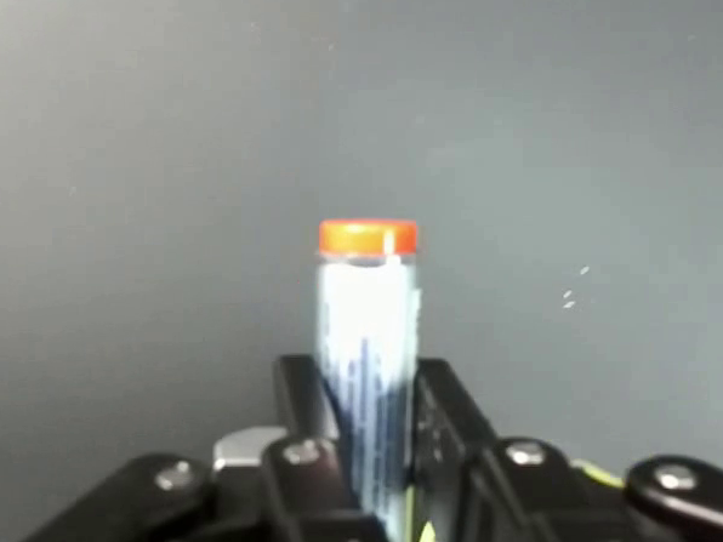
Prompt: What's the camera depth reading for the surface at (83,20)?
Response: about 30.7cm

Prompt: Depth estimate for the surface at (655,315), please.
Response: about 34.1cm

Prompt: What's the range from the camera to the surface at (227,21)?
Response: about 31.5cm

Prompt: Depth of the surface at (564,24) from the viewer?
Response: about 33.4cm

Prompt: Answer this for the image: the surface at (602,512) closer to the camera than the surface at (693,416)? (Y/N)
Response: Y

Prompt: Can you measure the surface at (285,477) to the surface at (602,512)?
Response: about 3.9cm

